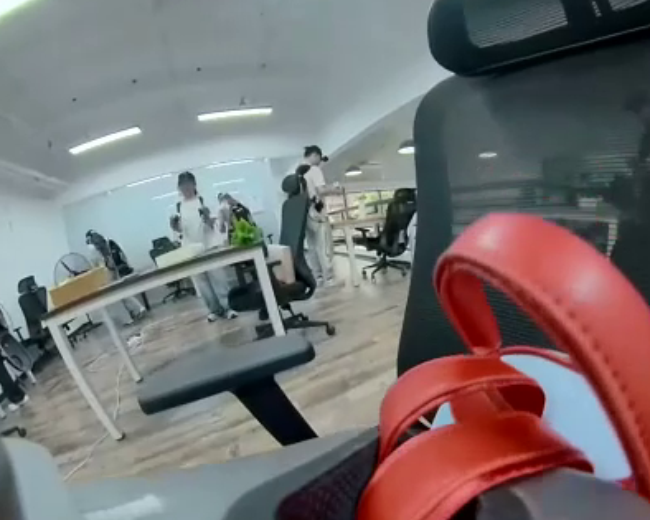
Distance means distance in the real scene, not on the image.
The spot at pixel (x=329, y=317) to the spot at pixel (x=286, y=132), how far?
16.0 ft
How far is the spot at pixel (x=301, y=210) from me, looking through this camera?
5.5 ft
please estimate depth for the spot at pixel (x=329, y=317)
7.1 ft
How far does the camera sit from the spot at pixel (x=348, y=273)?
12.2 ft
